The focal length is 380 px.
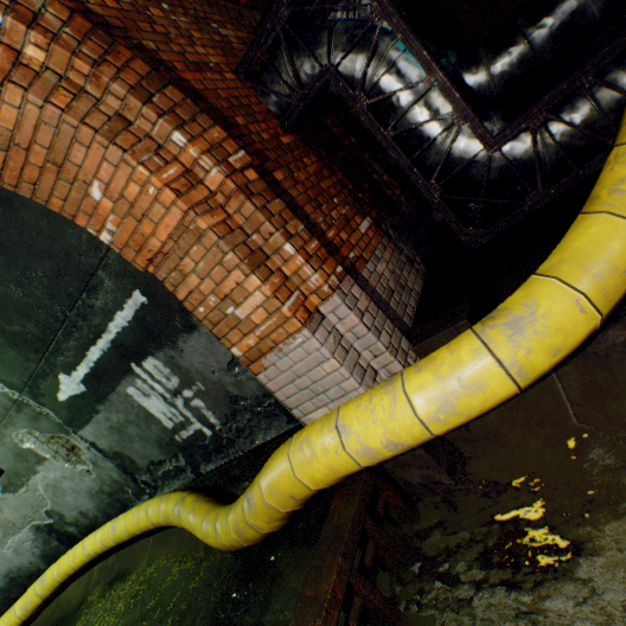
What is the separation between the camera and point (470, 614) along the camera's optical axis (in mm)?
2026

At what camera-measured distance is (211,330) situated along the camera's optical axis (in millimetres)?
2786

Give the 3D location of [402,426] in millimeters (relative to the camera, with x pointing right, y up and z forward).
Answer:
(496, -614, 2085)

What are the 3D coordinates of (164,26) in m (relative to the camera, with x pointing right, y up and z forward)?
(-1.21, 2.34, 3.05)

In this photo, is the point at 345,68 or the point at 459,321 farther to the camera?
the point at 345,68

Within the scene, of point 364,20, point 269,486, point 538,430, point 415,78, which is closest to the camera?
point 538,430

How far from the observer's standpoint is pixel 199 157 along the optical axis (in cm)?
236

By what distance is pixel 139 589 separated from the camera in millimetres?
5474

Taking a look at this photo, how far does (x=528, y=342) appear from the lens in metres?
1.82

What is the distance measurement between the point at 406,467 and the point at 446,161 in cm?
257

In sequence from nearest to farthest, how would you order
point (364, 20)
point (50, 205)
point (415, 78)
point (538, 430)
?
point (538, 430)
point (50, 205)
point (415, 78)
point (364, 20)

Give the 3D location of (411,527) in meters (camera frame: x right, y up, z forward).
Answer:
(0.68, -1.45, 2.63)

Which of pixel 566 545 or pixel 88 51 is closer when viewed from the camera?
pixel 566 545

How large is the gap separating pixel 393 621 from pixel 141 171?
2882 mm

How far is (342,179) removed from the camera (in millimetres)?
3918

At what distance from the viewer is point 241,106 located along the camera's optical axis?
3.25m

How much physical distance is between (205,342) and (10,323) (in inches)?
97.8

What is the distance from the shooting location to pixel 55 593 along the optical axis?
24.1 feet

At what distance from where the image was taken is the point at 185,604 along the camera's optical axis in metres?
4.27

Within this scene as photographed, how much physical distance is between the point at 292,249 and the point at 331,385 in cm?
97

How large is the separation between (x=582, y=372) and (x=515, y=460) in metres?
0.68

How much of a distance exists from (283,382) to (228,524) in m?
1.74

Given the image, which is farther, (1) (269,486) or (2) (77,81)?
(1) (269,486)
